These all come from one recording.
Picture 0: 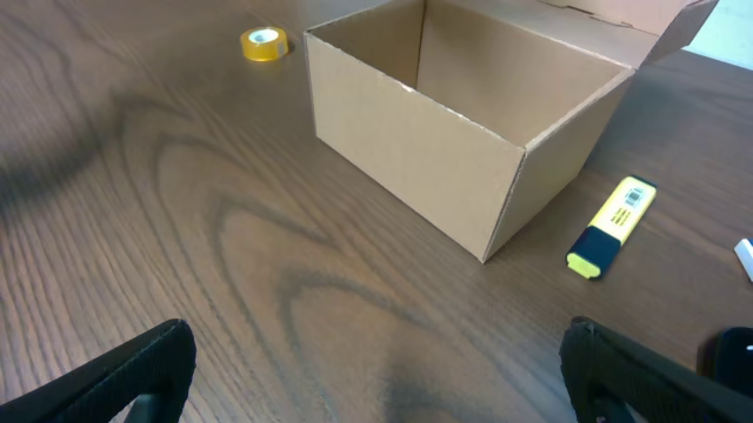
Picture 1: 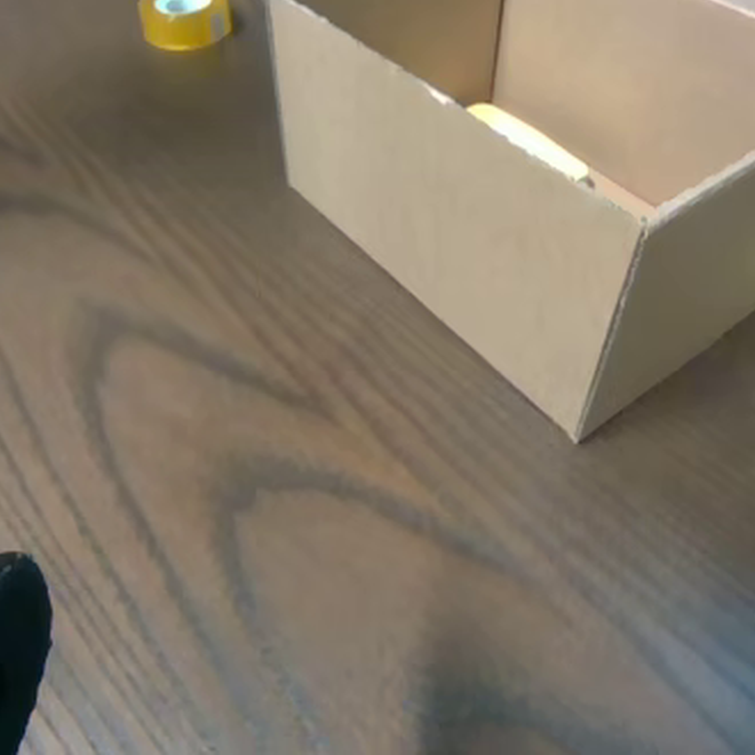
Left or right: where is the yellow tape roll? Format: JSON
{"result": "left"}
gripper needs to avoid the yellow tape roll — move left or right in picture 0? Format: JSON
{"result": "right"}
